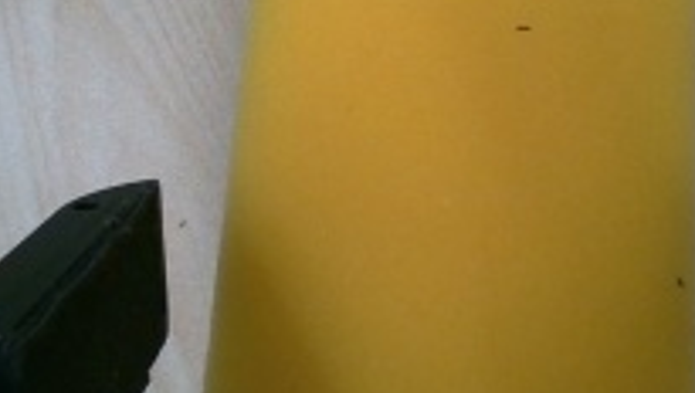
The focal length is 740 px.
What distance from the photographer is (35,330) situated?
66mm

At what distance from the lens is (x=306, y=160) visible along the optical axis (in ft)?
0.358

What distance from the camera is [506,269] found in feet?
0.343

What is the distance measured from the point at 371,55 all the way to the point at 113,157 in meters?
0.064

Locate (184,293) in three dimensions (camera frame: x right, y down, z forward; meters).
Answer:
(-0.031, 0.018, 0.143)

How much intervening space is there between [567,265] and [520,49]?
33 millimetres

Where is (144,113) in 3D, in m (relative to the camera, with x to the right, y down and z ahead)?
(-0.041, -0.017, 0.149)

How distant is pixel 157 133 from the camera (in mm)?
148

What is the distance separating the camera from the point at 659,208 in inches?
4.10

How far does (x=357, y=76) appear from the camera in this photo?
0.361 ft

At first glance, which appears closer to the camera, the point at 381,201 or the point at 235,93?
the point at 381,201

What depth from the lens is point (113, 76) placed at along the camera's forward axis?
15.0 cm

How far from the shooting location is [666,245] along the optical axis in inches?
4.06

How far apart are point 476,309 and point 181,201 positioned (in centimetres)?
6.7

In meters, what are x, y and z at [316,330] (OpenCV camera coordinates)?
(-0.004, 0.019, 0.106)

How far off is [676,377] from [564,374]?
1.5 cm

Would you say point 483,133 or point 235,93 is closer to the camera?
point 483,133

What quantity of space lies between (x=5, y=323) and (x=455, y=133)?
6.6 centimetres

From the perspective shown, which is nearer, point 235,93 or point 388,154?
point 388,154

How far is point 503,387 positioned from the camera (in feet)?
0.336

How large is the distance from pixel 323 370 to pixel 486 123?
0.043 metres
